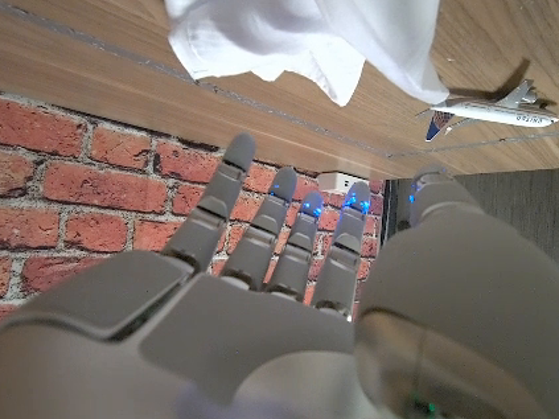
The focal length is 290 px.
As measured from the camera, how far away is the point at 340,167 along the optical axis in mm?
700

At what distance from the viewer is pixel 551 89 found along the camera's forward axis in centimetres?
25.8

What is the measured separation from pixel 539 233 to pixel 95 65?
1.795 metres

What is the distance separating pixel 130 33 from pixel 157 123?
0.264 m

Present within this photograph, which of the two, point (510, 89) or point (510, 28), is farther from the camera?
point (510, 89)

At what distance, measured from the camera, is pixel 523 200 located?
4.538 ft

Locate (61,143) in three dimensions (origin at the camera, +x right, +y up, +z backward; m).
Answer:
(-0.336, 0.093, -0.500)

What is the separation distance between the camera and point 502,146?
16.51 inches

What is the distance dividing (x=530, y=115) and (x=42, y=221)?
0.652m

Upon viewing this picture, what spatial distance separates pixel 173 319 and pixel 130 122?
0.545 meters

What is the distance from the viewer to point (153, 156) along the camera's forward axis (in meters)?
0.578

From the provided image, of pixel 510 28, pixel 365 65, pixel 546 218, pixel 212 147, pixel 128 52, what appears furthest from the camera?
pixel 546 218

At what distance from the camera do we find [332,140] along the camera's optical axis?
50.4 centimetres

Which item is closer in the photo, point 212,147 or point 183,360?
point 183,360

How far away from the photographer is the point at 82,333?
5.6 cm

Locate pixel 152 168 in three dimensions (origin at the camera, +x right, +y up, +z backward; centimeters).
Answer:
(-23.2, 6.9, -57.7)

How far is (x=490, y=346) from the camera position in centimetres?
3.8

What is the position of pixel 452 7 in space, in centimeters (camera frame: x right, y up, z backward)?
(11.2, 12.0, -18.5)

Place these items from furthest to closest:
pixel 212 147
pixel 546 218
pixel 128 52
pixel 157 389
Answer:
pixel 546 218 → pixel 212 147 → pixel 128 52 → pixel 157 389

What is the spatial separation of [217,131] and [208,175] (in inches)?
5.10

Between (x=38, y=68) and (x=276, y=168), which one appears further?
(x=276, y=168)

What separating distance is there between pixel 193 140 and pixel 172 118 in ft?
0.430

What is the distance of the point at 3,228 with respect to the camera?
0.461 m
